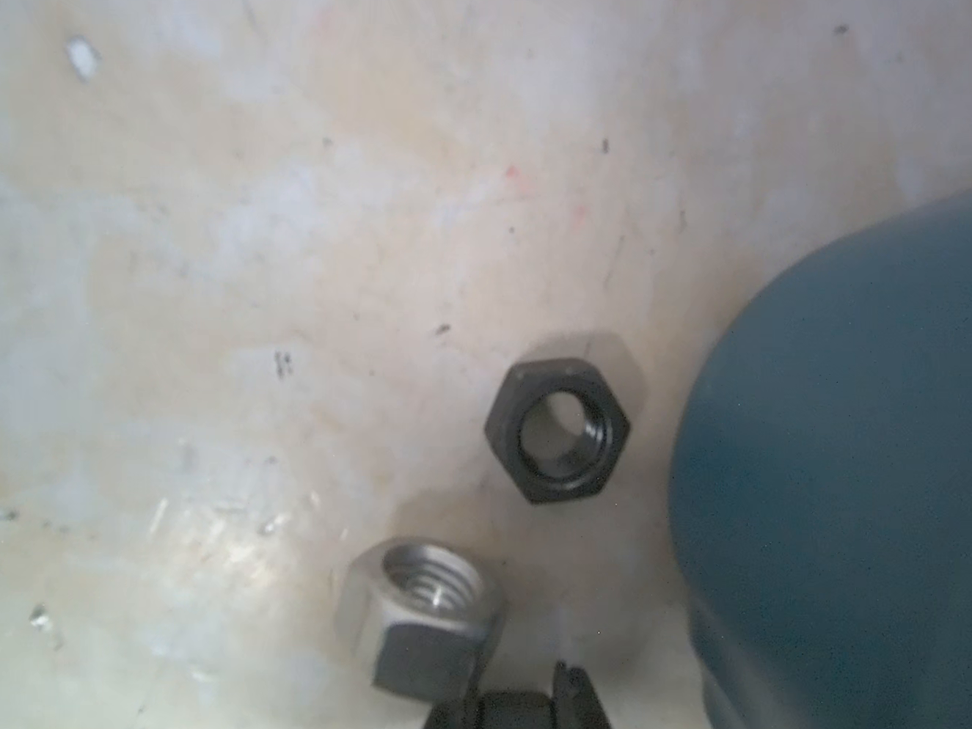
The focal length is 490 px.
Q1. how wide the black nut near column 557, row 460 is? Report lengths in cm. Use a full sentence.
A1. The black nut near column 557, row 460 measures 2.1cm across.

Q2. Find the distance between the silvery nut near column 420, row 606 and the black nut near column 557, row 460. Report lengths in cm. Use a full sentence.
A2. The vector from the silvery nut near column 420, row 606 to the black nut near column 557, row 460 has a length of 3.2cm.

